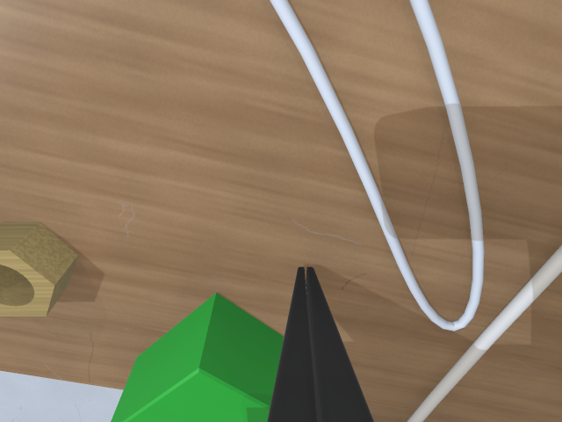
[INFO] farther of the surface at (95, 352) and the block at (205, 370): The surface at (95, 352)
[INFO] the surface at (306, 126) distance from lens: 4.4 inches
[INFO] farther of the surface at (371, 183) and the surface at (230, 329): The surface at (230, 329)
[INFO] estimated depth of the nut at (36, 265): 4.9 inches
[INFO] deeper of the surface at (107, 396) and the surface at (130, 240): The surface at (107, 396)
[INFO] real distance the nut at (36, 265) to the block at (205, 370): 2.7 inches
